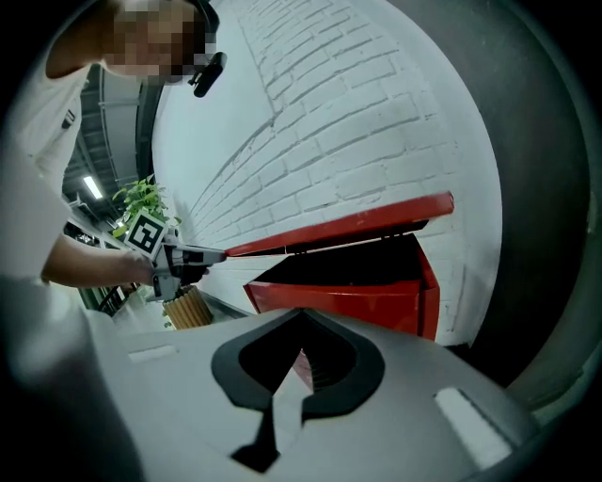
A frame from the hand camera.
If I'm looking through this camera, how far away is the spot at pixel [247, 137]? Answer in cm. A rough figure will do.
43 cm

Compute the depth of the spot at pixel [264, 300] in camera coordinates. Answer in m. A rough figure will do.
0.25 m

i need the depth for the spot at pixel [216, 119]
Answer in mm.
481 mm

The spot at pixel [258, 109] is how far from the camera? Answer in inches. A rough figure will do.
14 in

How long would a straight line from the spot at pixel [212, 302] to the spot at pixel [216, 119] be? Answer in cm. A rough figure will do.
182 cm

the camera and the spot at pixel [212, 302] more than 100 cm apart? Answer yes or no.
Yes

